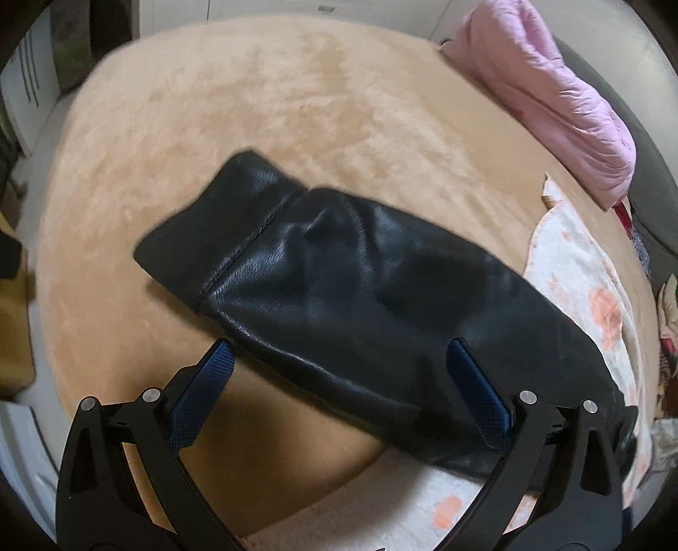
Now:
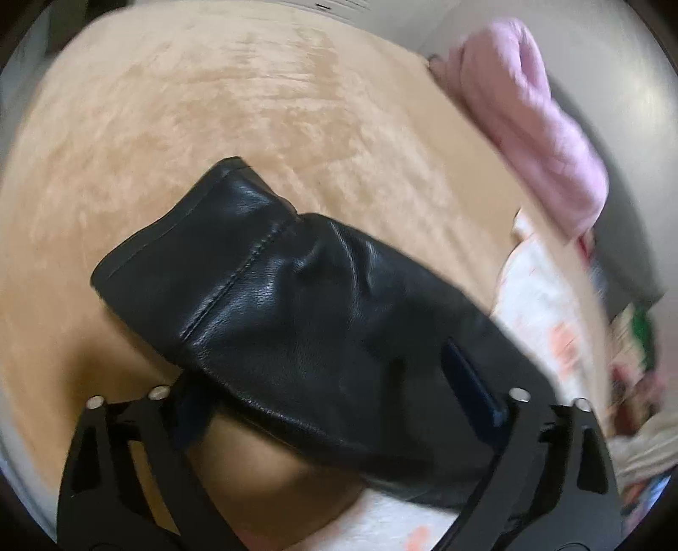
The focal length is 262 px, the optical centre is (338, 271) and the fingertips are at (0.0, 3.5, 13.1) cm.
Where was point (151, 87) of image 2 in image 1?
[174, 106]
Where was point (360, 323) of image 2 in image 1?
[373, 276]
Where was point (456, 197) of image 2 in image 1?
[477, 168]
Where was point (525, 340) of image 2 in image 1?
[561, 304]
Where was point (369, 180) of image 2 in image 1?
[383, 158]
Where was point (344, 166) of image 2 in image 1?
[358, 148]
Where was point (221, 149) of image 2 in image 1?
[244, 147]
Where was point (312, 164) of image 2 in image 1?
[328, 150]
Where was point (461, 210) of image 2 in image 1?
[483, 179]
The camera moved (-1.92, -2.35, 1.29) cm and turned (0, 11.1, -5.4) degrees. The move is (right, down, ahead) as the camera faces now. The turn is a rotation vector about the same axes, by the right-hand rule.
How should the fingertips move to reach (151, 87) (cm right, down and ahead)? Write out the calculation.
Match in image 1: (174, 106)
Lens distortion: too large to triangulate
Estimated depth ≈ 14.3 cm
Right of the camera ≈ -16.7 cm
Down from the camera ≈ -16.4 cm
From the fingertips = (right, down, depth) − fingertips = (-16.7, -16.4, 14.3) − (0.0, 3.5, 13.1) = (-16.7, -19.9, 1.2) cm
Between the fingers? no
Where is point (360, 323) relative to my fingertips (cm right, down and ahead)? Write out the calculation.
Match in image 1: (373, 276)
Lens distortion: small
With the camera's turn undone = (373, 276) rotated by (0, -11.1, 5.4) degrees = (321, 277)
Shift in y = 277 − 323 = -46 px
Pixels from centre = 277 − 271 = 6 px
Depth = (focal length × move down − pixels from centre × move ahead) ÷ shift = (262 × (-2.35) − 6 × 1.29) ÷ (-46) = (-615.7 − 7.74) ÷ (-46) = -623.44 ÷ (-46) = 13.6 cm
Right of the camera = (x − centre x) × depth ÷ focal length = (360 − 338) × 13.6 ÷ 262 = 1.1 cm
Down from the camera = (y − centre y) × depth ÷ focal length = (323 − 271) × 13.6 ÷ 262 = 2.7 cm
From the fingertips = (right, down, depth) − fingertips = (1.1, 2.7, 13.6) − (0.0, 3.5, 13.1) = (1.1, -0.8, 0.5) cm
Between the fingers? maybe
